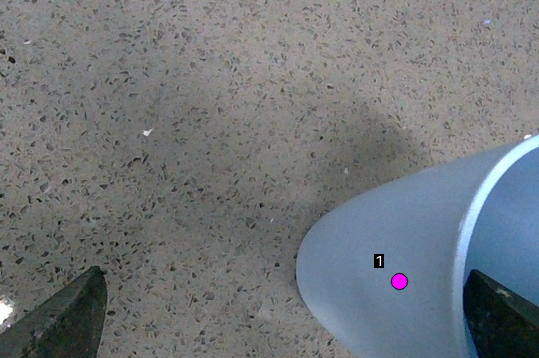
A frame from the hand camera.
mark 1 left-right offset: Right 3cm
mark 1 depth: 10cm
